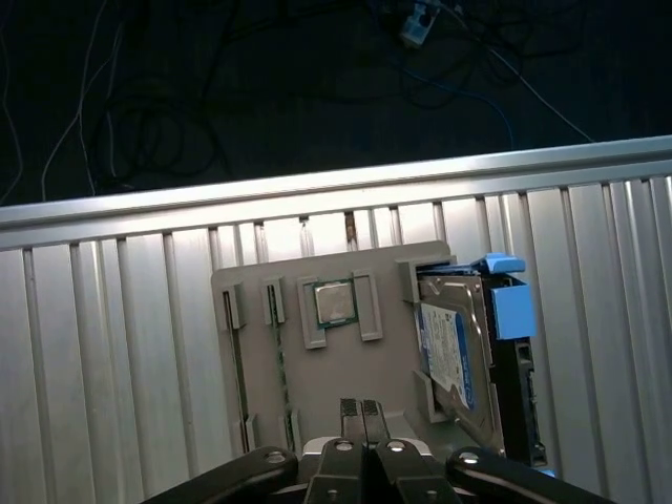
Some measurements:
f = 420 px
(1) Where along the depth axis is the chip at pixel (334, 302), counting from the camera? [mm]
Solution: ~347 millimeters
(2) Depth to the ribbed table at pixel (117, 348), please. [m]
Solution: ~0.352 meters
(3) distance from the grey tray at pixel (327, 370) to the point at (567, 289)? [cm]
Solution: ~22.8 centimeters
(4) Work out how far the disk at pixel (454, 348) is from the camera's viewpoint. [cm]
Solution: ~26.2 centimeters
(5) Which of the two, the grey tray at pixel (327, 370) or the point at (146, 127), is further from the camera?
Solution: the point at (146, 127)
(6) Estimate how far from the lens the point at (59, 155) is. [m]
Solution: ~1.158 meters
